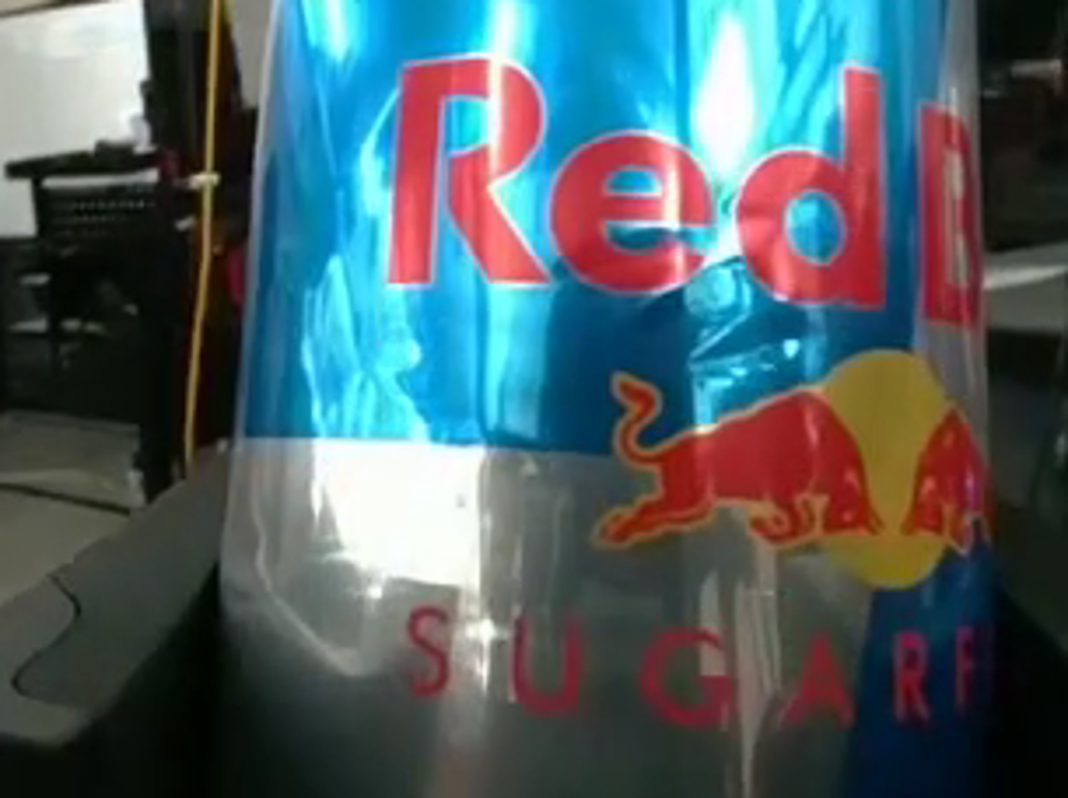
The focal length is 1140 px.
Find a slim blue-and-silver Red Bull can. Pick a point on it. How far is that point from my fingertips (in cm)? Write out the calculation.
Where the fingertips would meet: pixel (524, 478), depth ≈ 11.0 cm
Slim blue-and-silver Red Bull can: pixel (607, 544), depth ≈ 6.4 cm
Ahead = object depth − fingertip depth = 6.4 − 11.0 = -4.6 cm
Right of the fingertips ≈ 0.0 cm
Down from the fingertips ≈ -0.4 cm
Distance = √(ahead² + right² + down²) = √((-4.6)² + 0.0² + (-0.4)²) = 4.6 cm
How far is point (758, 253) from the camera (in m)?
0.066
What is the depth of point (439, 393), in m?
0.067
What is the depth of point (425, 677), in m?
0.064
